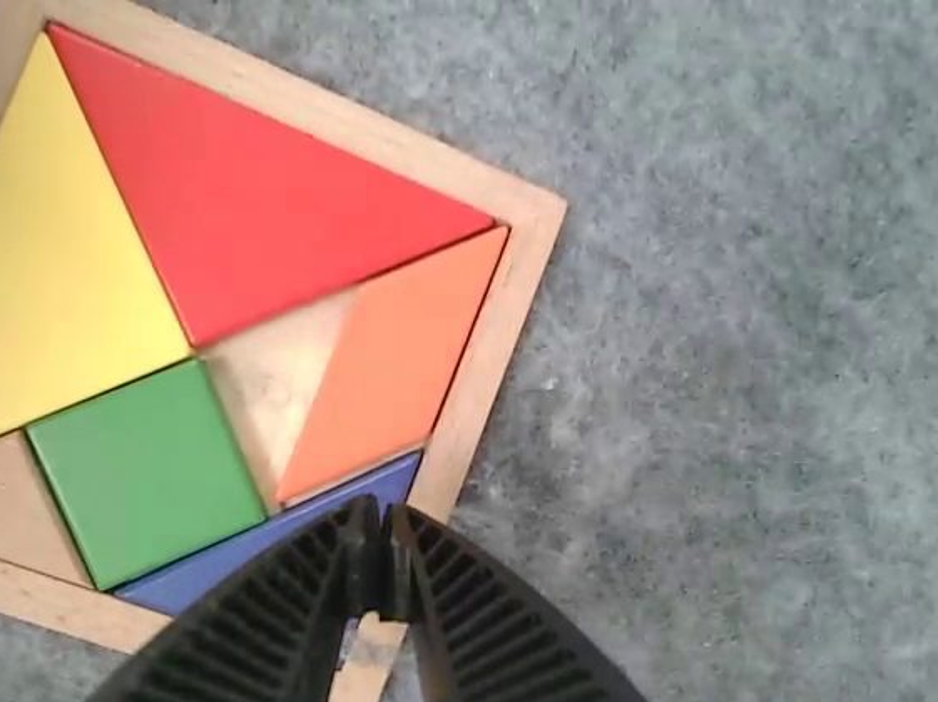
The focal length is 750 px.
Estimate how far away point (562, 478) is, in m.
0.172
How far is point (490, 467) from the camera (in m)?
0.169
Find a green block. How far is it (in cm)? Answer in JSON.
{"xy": [142, 463], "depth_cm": 15.0}
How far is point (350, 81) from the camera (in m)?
0.165
